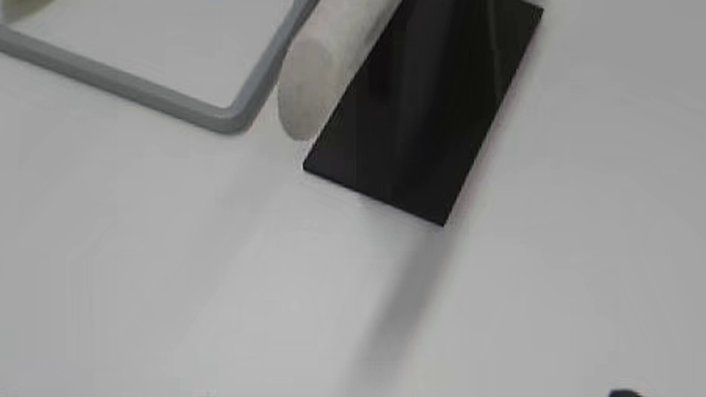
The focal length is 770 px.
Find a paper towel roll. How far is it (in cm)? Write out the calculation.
Pixel: (349, 36)
Endpoints: (313, 14), (371, 50)
Apparent span = √((371 − 313)² + (50 − 14)²) = 68 px
Actual span ≈ 2.1 cm
Depth = focal length × actual span ÷ apparent span = 770 × 2.1 ÷ 68 = 23.8 cm
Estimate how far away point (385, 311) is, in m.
0.360
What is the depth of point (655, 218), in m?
0.393
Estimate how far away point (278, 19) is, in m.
0.421
